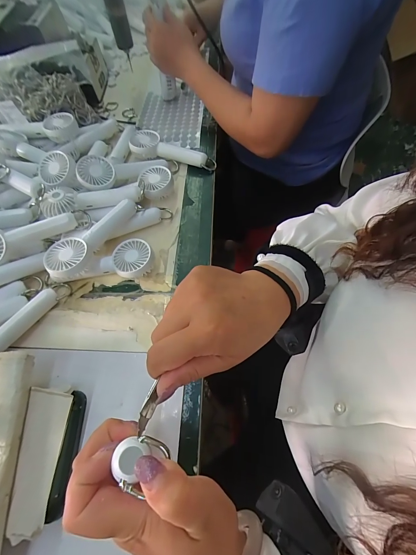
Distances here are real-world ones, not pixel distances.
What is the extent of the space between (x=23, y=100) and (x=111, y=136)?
0.568 feet

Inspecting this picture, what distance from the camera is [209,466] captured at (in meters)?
0.448

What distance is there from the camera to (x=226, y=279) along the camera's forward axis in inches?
8.48

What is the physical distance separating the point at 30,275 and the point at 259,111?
16.73 inches

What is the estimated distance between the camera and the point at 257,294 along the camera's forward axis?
21.3 centimetres

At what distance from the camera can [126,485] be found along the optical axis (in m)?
0.158

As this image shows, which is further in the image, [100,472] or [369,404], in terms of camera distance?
[369,404]

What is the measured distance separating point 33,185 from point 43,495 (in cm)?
37.9

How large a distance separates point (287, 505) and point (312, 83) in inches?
19.15

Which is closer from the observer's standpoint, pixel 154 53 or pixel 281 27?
pixel 281 27

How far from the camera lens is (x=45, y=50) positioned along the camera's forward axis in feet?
1.402

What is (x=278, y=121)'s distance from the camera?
0.416 metres

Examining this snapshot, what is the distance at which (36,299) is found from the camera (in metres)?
0.354

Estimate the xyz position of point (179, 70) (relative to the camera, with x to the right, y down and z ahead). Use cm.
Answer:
(-5.2, -38.1, 48.3)

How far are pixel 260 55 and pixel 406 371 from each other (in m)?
0.430

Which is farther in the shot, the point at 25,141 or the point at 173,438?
the point at 25,141

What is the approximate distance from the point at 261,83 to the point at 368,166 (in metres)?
1.322

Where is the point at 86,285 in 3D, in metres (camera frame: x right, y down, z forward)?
(-0.175, 0.011, 0.384)

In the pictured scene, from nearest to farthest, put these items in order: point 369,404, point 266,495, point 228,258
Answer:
point 369,404, point 266,495, point 228,258

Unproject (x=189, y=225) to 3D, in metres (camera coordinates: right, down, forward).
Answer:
(-0.029, -0.083, 0.421)

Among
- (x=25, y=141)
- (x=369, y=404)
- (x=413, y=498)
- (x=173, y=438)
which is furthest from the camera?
(x=25, y=141)

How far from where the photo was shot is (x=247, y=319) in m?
0.197

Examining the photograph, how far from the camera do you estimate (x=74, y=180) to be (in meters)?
0.419
